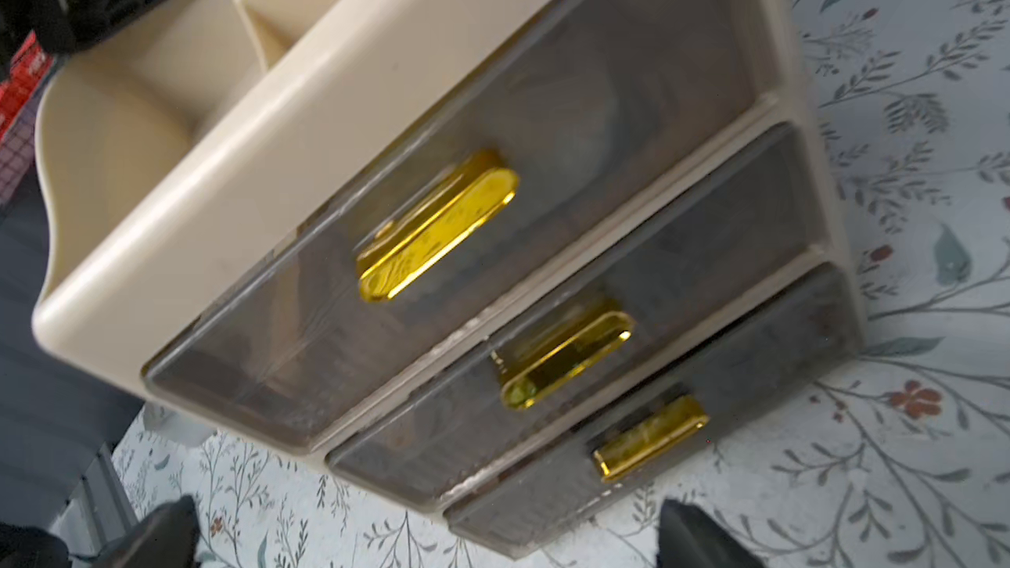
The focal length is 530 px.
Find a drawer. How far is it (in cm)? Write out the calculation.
Position in the image: (796, 335)
Edges: (482, 543), (852, 301)
Apparent span = sqrt((852 - 482)^2 + (543 - 301)^2) = 442 px
Actual span: about 18.5 cm
Depth = focal length * actual span / apparent span = 530 * 18.5 / 442 = 22.2 cm
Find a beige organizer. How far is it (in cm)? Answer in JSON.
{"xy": [483, 52], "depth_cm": 11.6}
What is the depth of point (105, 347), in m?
0.14
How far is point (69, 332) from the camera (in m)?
0.14
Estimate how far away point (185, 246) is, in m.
0.13
